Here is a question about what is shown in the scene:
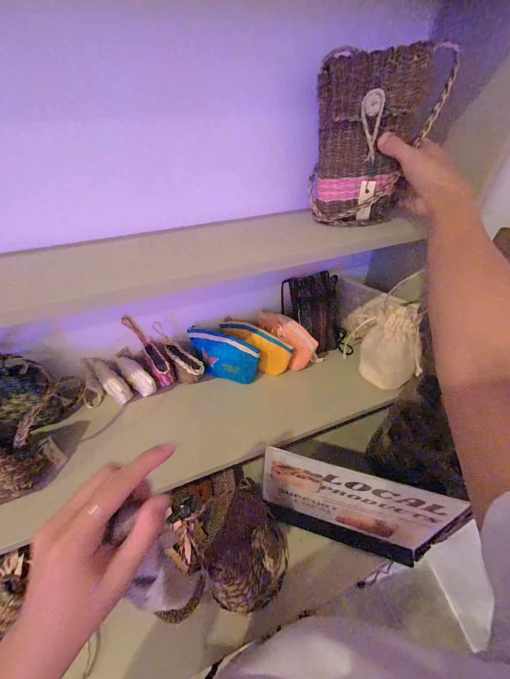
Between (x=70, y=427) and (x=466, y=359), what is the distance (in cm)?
61.4

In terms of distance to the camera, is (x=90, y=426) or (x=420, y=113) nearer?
(x=420, y=113)

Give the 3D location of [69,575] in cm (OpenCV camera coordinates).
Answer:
(-11.5, 14.7, 15.7)

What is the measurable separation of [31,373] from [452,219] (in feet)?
2.16

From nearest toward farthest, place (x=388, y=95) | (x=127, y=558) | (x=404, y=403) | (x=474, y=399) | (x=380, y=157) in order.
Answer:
1. (x=127, y=558)
2. (x=474, y=399)
3. (x=388, y=95)
4. (x=380, y=157)
5. (x=404, y=403)

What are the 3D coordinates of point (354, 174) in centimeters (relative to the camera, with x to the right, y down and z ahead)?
(14.3, -23.6, 41.2)

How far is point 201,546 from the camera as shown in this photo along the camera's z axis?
497mm

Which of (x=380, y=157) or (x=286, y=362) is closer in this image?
(x=380, y=157)

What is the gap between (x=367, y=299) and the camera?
25.42 inches

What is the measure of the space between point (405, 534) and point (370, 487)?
14.7 cm

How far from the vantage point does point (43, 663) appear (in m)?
0.15

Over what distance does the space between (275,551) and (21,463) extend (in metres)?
0.45

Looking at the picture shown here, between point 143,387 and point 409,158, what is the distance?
56.8 centimetres

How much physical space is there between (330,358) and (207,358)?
0.981ft

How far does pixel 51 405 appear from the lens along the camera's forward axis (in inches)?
18.95

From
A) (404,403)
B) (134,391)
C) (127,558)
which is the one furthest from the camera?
(134,391)

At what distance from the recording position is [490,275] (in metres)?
0.28

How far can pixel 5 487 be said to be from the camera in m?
0.38

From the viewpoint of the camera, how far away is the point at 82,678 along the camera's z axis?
1.228 ft

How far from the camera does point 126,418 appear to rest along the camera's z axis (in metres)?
0.52

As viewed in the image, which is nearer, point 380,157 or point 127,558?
point 127,558

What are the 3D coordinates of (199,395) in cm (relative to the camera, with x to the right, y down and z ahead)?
(-11.8, 12.3, 56.3)

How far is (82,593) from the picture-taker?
0.16 metres
